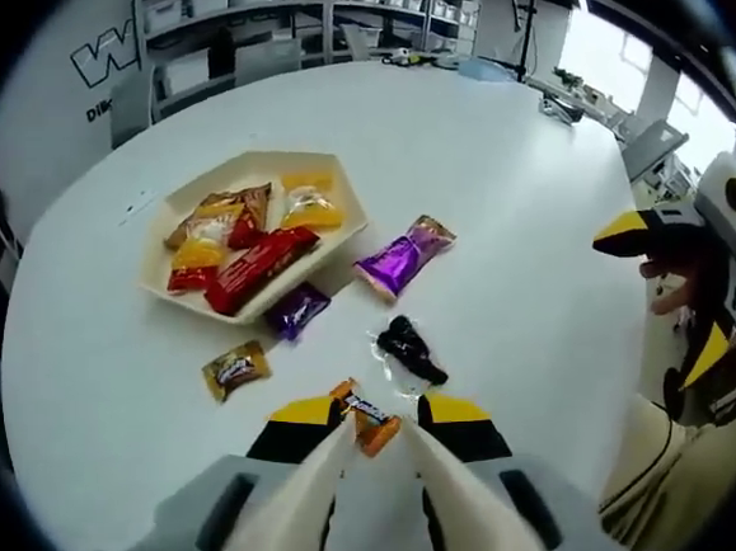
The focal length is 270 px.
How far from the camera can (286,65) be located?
4.128ft

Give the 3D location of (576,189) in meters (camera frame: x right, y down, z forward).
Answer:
(0.327, -0.137, 0.312)

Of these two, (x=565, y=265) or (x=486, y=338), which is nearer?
(x=486, y=338)

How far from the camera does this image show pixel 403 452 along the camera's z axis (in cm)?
12.6

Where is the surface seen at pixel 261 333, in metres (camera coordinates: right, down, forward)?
(-0.073, 0.039, 0.169)

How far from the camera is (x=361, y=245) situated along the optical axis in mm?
218

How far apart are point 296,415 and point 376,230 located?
0.173 meters

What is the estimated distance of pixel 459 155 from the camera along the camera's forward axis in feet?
1.080

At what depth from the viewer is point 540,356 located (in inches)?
6.24

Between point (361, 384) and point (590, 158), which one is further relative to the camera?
point (590, 158)

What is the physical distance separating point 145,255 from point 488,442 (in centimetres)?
26.6

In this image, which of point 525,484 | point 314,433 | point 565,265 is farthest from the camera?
point 565,265

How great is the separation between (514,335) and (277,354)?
6.45 inches

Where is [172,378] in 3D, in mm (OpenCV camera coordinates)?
(-139, 72, 142)

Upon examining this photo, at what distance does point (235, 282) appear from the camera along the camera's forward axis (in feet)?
0.554

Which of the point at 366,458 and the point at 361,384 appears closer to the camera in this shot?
the point at 366,458

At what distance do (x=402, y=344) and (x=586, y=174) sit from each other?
504 mm

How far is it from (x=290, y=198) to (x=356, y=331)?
13.0 centimetres

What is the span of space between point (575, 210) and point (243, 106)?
2.315ft

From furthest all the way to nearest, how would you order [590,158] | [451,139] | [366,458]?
[590,158] → [451,139] → [366,458]

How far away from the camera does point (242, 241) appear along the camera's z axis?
0.200m

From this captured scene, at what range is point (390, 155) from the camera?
12.42 inches

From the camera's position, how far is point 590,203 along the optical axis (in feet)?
0.960
